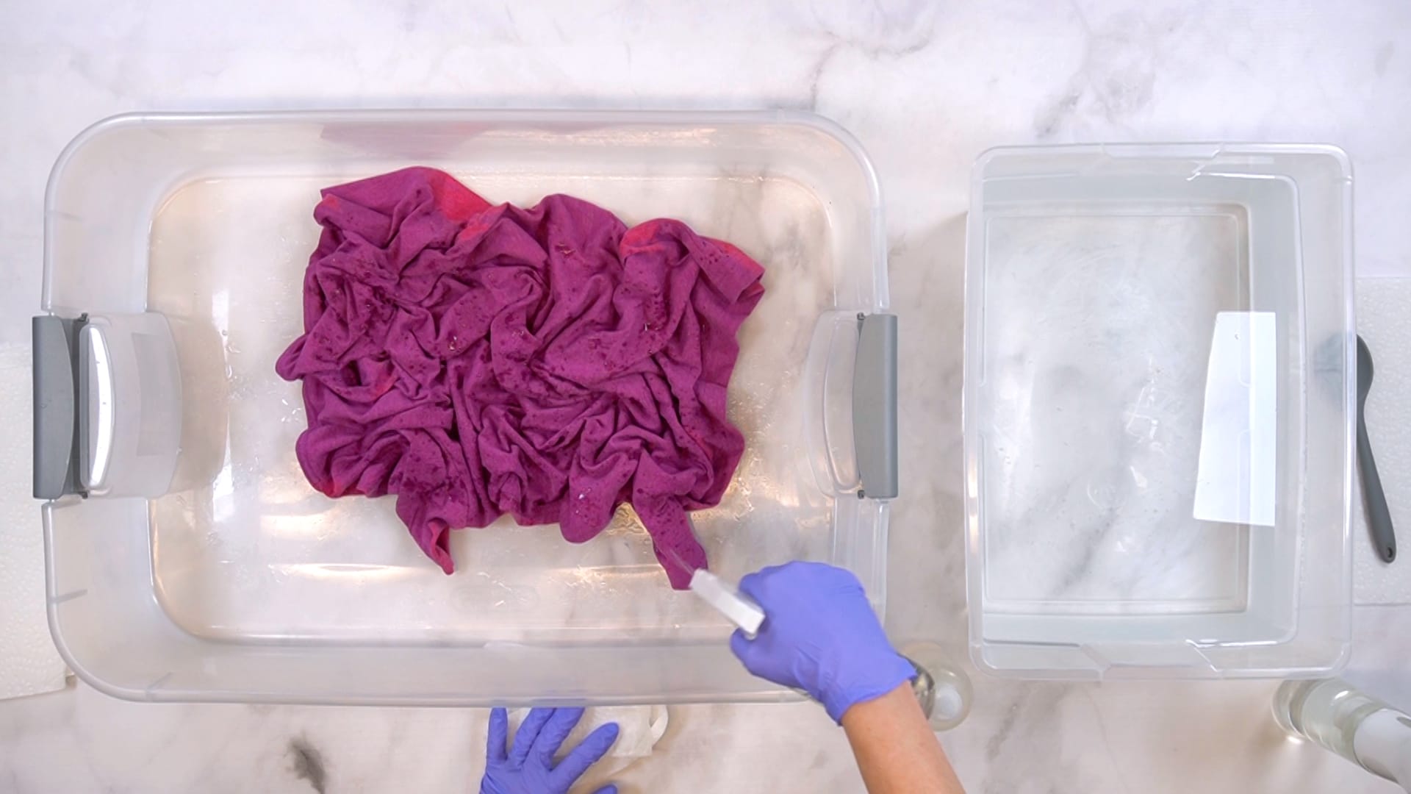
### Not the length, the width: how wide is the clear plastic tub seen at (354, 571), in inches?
20.7 inches

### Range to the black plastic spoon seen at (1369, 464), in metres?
0.835 metres

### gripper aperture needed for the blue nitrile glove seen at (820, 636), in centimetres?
9.2 centimetres

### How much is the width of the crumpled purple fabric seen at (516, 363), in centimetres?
36.6 centimetres

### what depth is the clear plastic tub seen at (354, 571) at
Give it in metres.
0.886 metres

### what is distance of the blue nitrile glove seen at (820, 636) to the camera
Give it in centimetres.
70.7 centimetres

